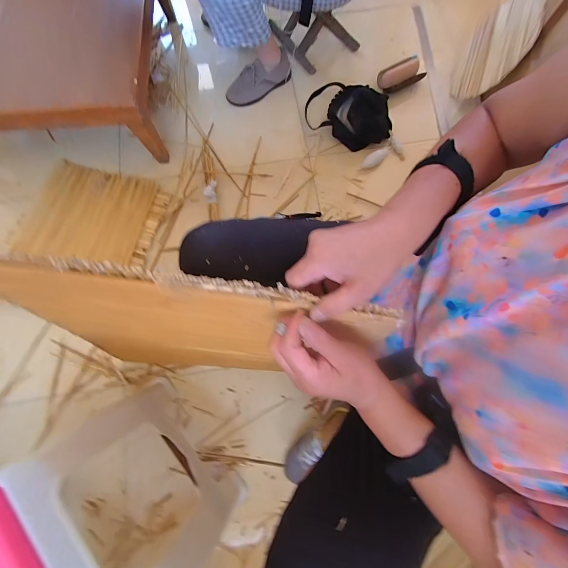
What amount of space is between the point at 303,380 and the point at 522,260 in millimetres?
199

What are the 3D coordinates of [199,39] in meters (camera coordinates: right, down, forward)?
(-0.300, -0.866, 0.994)

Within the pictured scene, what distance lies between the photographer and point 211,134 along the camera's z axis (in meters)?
0.89

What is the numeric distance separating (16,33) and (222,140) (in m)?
0.59

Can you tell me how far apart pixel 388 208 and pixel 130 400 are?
0.60 metres

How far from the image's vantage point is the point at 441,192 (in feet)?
0.91

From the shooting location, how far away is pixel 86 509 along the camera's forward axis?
64.6cm

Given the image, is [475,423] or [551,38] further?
[551,38]

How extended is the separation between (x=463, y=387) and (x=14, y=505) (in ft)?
1.58

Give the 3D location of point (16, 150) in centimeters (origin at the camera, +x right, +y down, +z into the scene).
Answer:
(-84.2, -42.3, 89.2)

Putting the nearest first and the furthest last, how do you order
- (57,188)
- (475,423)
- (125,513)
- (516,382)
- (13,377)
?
1. (516,382)
2. (475,423)
3. (125,513)
4. (13,377)
5. (57,188)

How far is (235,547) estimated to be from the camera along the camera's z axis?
640 mm

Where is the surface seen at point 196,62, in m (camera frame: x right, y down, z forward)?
(-0.331, -0.843, 1.068)

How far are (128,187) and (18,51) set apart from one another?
1.539 ft

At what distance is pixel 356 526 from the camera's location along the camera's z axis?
14.81 inches

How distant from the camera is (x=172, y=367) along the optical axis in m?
0.73

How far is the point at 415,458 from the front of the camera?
0.29 metres

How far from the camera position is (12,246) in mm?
752

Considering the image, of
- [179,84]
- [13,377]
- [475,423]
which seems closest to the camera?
[475,423]

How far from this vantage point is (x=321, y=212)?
83.8cm

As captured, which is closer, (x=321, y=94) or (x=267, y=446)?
(x=267, y=446)

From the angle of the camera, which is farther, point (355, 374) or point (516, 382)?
point (355, 374)

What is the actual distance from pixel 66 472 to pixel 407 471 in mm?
745
